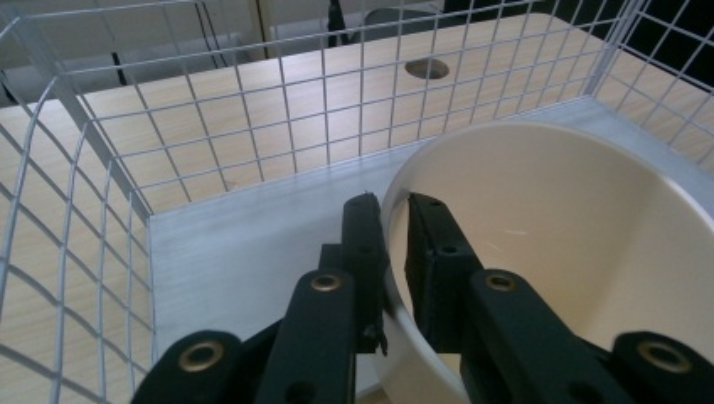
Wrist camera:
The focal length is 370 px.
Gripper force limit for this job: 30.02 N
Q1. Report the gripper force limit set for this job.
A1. The gripper force limit is set to 30.02 N.

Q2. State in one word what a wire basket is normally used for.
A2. Storage

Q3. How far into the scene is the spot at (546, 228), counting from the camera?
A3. 0.175 m

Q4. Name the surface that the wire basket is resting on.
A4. A light wood-grain table

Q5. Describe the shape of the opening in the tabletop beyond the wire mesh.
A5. Round

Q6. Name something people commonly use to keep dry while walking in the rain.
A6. An umbrella

